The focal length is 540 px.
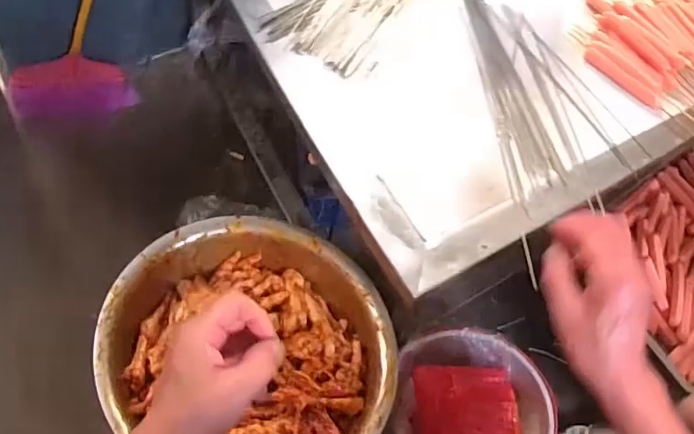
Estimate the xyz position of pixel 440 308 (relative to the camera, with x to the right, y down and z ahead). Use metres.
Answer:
(0.134, 0.135, 0.774)

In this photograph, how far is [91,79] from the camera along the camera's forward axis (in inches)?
39.29

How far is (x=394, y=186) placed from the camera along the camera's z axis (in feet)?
1.579

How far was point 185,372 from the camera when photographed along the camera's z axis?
0.332 m

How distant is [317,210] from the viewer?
2.792ft

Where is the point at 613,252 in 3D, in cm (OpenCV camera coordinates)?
(18.9, 2.6, 35.2)

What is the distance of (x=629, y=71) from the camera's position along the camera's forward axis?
593 mm

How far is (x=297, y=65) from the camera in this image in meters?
0.541

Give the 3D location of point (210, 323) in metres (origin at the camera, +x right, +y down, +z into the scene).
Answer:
(-0.093, 0.069, 0.348)

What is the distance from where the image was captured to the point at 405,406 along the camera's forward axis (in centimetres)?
67.4

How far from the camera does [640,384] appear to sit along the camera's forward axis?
0.326 metres

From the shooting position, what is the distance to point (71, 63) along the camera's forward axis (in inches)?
38.62

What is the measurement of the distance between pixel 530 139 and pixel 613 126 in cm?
11.6
